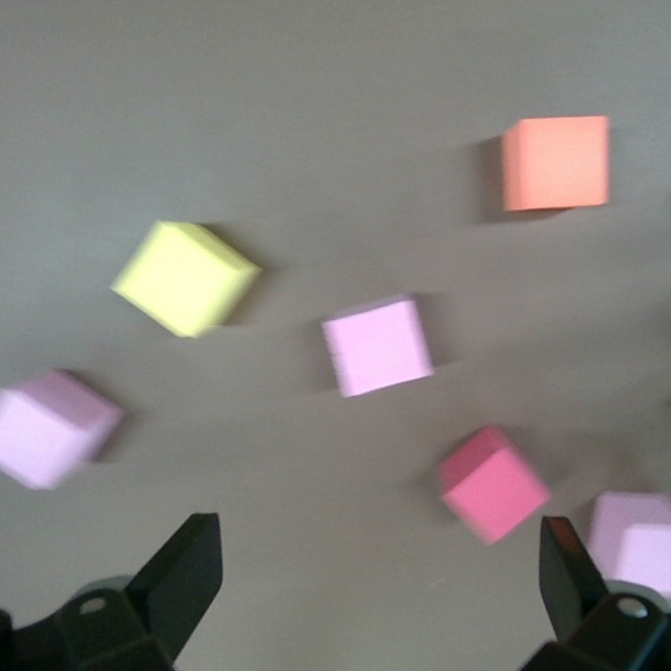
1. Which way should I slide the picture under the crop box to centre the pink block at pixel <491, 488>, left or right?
left
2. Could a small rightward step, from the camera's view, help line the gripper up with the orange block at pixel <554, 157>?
yes
